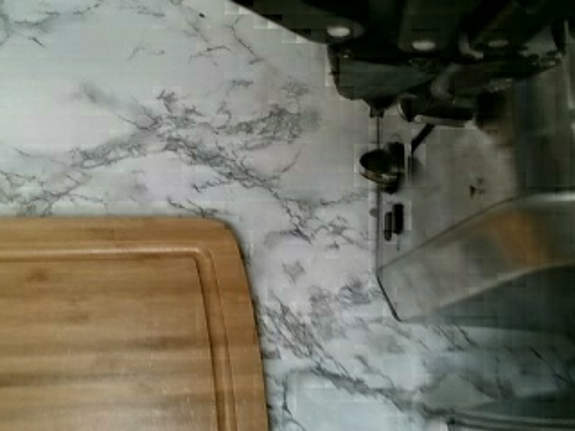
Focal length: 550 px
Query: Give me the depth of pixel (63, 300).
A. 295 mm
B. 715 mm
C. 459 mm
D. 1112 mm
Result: A
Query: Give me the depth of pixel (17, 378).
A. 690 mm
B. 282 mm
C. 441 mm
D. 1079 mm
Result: B
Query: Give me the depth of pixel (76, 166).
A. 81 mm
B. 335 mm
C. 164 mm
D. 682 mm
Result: B
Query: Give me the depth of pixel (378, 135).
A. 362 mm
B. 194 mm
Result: A
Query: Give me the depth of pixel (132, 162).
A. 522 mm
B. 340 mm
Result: B
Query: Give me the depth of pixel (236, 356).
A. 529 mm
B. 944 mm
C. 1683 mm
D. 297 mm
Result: D
